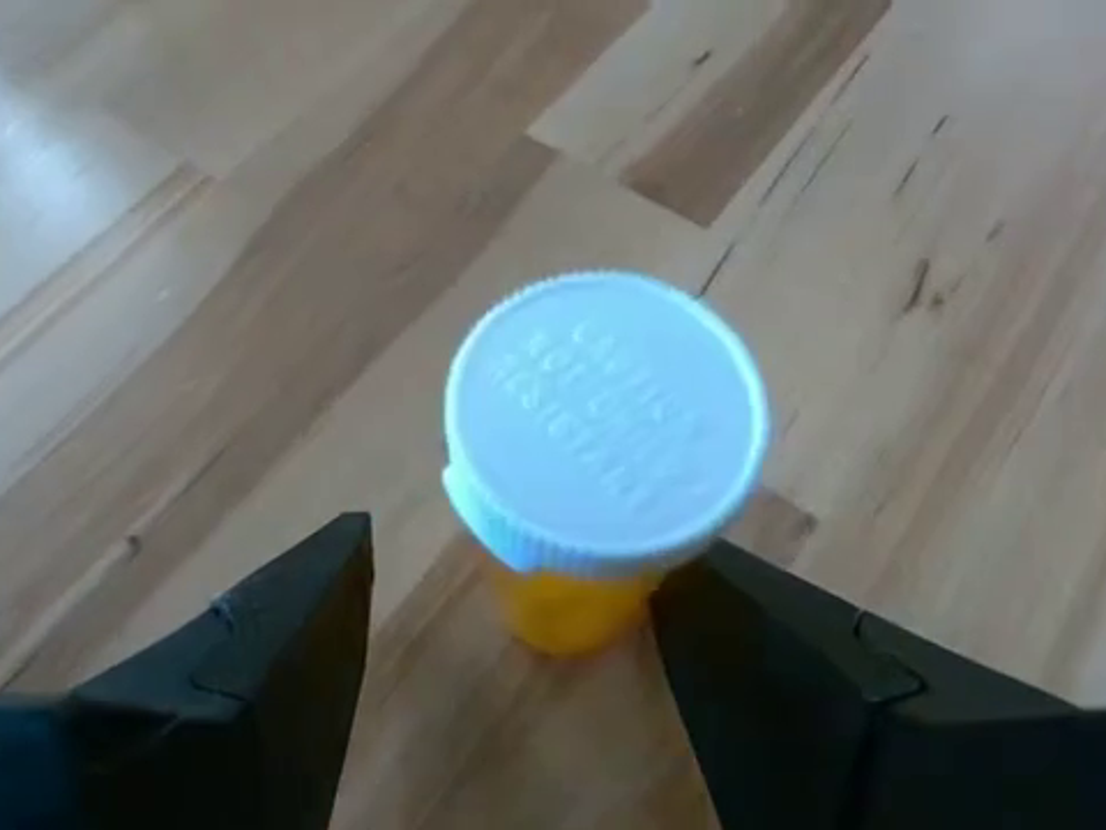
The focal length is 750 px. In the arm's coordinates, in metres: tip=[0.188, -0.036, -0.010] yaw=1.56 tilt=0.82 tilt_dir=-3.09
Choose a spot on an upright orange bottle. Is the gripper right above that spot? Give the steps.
Upright orange bottle: pixel (588, 519)
Spot straight below the gripper: (522, 551)
Offset right in the picture ≈ 0.004 m
Offset up in the picture ≈ -0.013 m, after correcting for the viewing angle (in raw pixels, the point is above the landing spot)
Picture right, in the arm's axes = (cos(yaw), sin(yaw)) = (cos(1.56), sin(1.56)) = (0.011, 1.000)
Picture up, in the arm's axes = (-sin(yaw), cos(yaw)) = (-1.000, 0.011)
Move = offset right × picture right + offset up × picture up = 0.004 × (0.011, 1.000) + (-0.013) × (-1.000, 0.011) = (0.013, 0.004) m
New position = tip + move = (0.188, -0.036) + (0.013, 0.004) = (0.201, -0.032) m
Length of the move = √(0.013² + 0.004²) = 0.014 m
Lined up (within 0.02 m)? 0.014 < 0.02, so yes
